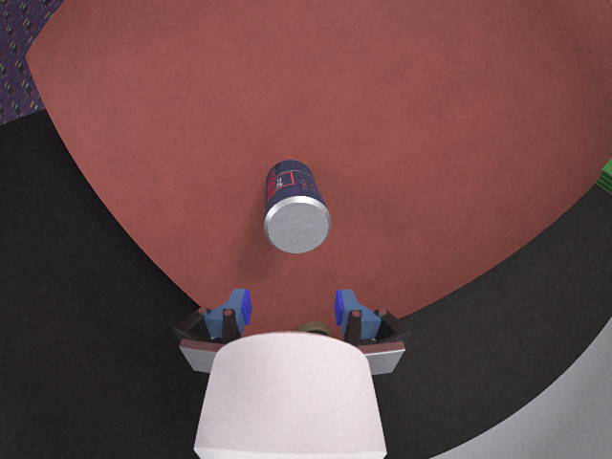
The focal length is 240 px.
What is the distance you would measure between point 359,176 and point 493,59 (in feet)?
1.080

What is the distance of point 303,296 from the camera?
464 millimetres

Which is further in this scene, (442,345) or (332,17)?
(442,345)

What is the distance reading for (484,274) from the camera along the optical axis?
22.35 inches

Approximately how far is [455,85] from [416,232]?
269 millimetres

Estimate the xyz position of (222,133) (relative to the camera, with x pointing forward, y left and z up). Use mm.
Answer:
(276, 107, 123)

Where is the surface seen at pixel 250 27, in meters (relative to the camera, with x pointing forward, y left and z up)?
(0.205, 0.066, 0.240)

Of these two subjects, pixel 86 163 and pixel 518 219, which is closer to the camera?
pixel 86 163

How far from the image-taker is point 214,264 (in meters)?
0.391

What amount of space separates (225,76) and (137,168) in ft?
0.597

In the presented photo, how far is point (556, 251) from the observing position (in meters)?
0.456

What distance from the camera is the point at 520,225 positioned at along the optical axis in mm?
457

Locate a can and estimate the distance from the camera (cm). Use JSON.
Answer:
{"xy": [295, 208], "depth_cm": 21.3}

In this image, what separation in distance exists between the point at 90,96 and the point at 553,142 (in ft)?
3.033

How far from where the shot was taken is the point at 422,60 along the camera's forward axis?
0.244 meters

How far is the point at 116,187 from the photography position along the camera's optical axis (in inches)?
11.24

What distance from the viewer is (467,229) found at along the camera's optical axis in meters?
0.429

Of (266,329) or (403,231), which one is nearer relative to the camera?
(403,231)
